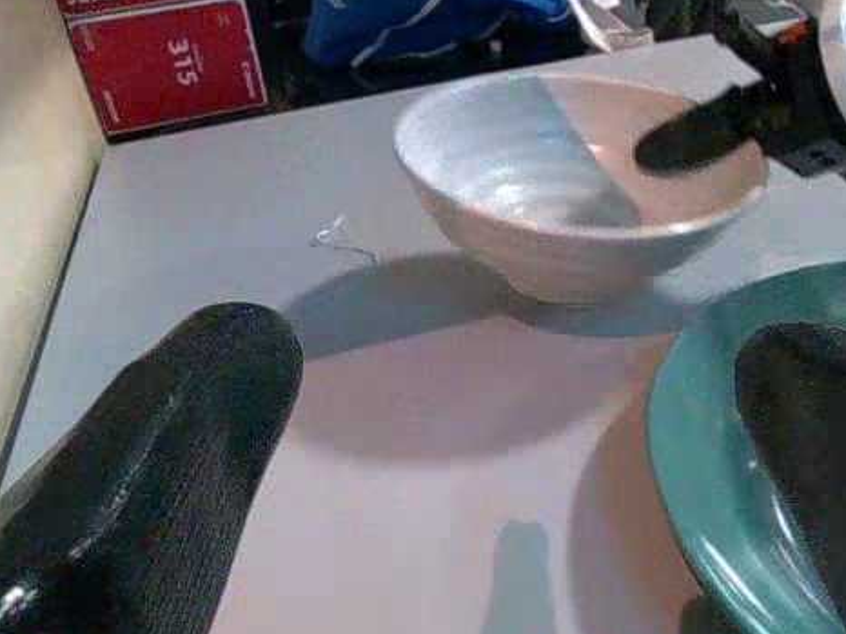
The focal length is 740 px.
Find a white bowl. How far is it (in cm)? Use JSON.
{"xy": [520, 166], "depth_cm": 38.9}
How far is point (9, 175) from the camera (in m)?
0.416
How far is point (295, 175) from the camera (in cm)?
54.2
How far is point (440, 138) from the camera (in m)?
0.364
